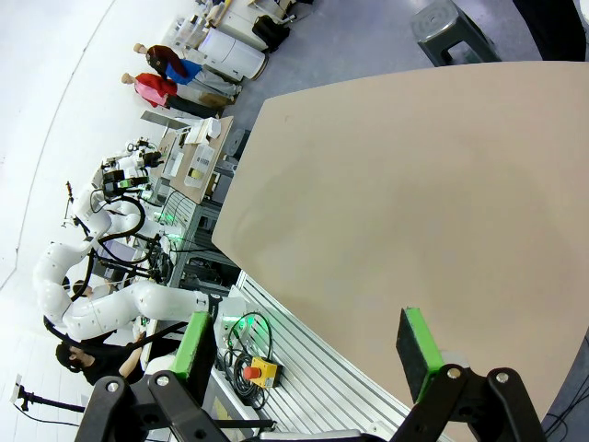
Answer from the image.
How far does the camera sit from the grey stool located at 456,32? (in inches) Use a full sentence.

The distance from the camera to the grey stool located at 456,32 is 45.7 inches.

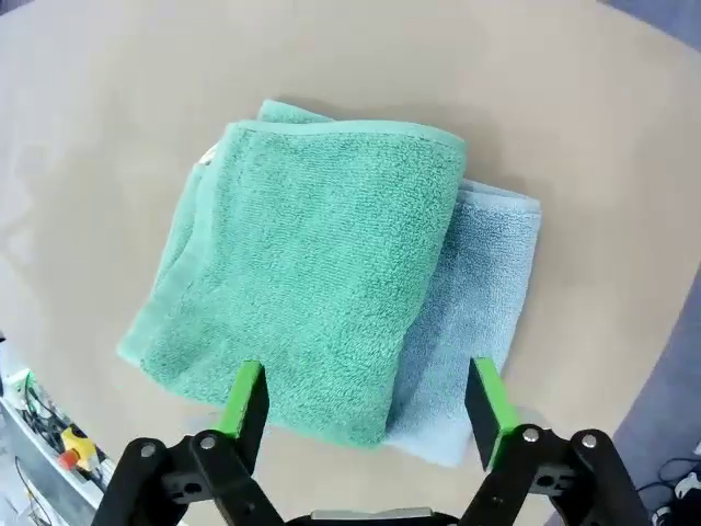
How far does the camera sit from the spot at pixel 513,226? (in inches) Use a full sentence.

The distance from the camera to the spot at pixel 513,226 is 7.8 inches.

